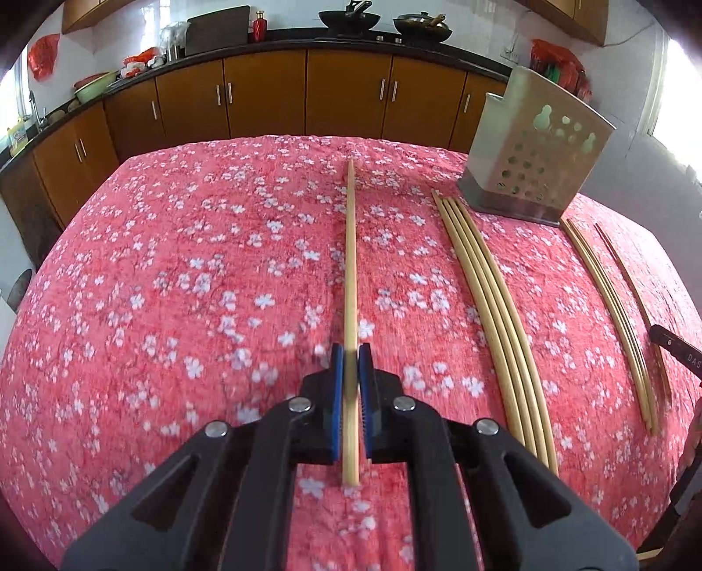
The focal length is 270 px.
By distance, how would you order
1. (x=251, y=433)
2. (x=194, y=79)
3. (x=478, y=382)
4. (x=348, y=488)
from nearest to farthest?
(x=251, y=433), (x=348, y=488), (x=478, y=382), (x=194, y=79)

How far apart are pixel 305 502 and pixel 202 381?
0.074m

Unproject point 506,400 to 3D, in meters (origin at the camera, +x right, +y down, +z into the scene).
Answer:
(0.083, 0.060, 0.117)

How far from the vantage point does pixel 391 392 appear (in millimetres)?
87

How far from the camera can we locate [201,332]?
128 millimetres

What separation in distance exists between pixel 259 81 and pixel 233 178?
3.570 feet

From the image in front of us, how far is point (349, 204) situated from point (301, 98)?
1136 millimetres

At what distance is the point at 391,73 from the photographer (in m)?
0.916

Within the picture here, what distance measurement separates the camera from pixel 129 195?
8.05 inches

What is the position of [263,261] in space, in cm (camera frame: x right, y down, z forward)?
(-5.4, -1.6, 16.3)

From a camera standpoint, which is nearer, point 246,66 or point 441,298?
point 441,298

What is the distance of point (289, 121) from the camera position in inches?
42.40

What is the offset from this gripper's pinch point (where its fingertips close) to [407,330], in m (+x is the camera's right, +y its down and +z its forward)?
(0.031, -0.011, 0.011)

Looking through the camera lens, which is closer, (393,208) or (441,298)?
(441,298)

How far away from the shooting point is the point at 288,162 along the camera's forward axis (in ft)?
0.804

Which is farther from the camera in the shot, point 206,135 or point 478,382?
point 206,135

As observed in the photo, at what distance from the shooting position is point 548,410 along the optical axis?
0.372 feet

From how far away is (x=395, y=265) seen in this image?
170 millimetres

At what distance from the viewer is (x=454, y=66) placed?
87.1 centimetres

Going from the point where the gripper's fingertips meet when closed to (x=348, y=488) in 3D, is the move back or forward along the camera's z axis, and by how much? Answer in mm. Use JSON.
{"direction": "back", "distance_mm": 40}

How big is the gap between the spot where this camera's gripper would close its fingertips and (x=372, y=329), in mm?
20

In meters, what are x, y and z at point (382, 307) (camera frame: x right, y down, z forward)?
(0.018, 0.011, 0.149)

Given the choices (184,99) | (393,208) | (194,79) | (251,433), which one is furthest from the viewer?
(184,99)

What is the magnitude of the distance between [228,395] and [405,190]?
21.1 cm

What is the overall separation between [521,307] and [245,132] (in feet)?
4.437

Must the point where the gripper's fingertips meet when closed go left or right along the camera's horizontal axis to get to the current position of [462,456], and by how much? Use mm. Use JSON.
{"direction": "right", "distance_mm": 34}

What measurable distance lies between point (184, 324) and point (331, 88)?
1.233 meters
